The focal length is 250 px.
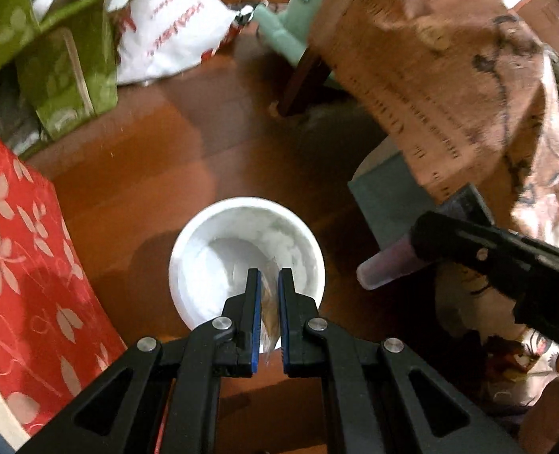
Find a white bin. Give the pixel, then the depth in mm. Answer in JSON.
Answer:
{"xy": [246, 260], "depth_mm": 433}

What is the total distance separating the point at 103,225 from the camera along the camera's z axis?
1.241 feet

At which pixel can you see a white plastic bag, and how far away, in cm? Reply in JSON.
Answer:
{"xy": [175, 26], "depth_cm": 36.2}

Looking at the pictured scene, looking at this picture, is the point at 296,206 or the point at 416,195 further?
the point at 296,206

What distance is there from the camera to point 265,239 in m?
0.388

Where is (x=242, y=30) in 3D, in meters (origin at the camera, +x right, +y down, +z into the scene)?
(-0.115, -0.630, 0.588)

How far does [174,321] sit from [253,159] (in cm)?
36.2

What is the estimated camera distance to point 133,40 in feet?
1.143

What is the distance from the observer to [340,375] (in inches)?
2.18

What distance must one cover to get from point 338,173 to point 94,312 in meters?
0.584

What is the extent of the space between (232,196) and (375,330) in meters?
0.449

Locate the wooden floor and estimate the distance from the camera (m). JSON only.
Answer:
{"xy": [175, 149], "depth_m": 0.453}

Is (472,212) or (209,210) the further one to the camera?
(209,210)

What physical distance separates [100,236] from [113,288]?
101mm

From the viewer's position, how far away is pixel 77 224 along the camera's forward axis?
35.8 cm

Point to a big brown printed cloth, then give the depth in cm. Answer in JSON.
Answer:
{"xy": [441, 62], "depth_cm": 17.9}

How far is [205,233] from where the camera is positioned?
33.5 cm

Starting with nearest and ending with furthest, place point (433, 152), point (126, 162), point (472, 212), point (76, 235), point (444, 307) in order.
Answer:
point (472, 212) → point (433, 152) → point (76, 235) → point (126, 162) → point (444, 307)

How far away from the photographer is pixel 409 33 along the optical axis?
185mm

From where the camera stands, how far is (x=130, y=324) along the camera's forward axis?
36.1 centimetres

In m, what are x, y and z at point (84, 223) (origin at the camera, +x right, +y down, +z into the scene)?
(-0.380, -0.001, 0.364)
